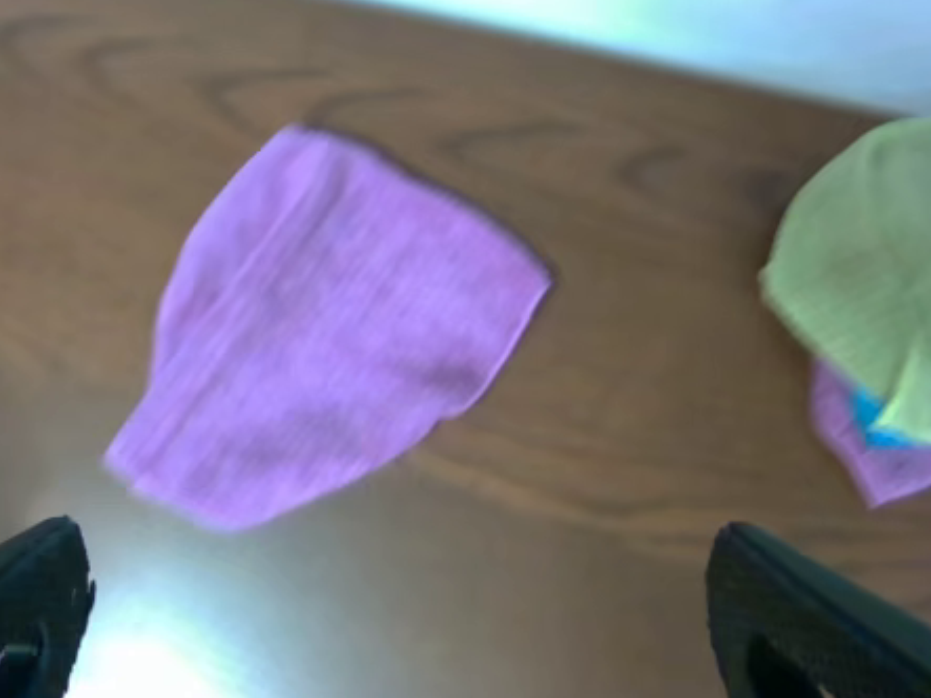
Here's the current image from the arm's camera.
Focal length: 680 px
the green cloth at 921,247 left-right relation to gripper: right
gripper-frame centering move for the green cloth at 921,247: right: 30.6 centimeters / down: 5.0 centimeters
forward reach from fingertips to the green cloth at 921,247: 30.5 centimeters
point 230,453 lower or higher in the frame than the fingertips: higher
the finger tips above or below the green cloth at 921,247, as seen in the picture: below
